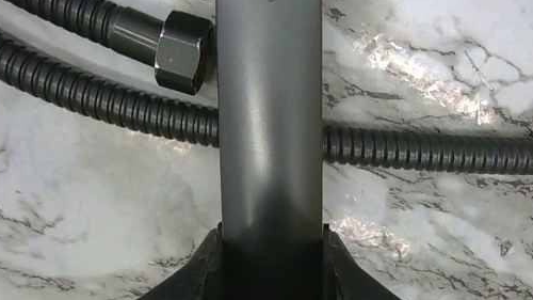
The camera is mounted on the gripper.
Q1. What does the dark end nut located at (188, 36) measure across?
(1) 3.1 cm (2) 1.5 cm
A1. 2

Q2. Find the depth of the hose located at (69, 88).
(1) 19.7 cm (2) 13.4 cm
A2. 2

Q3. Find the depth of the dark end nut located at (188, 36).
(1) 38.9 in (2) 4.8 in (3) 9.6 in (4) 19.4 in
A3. 2

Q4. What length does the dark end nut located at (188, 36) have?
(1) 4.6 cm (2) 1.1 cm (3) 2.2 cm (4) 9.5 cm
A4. 3

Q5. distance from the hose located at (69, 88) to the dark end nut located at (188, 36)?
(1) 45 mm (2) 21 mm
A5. 1

